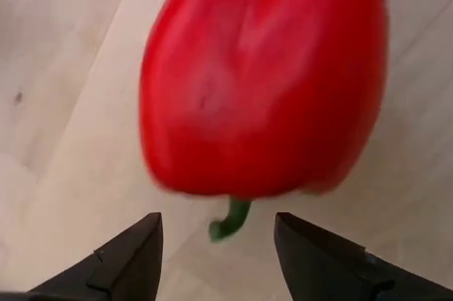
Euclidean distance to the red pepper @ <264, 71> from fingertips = 57 mm
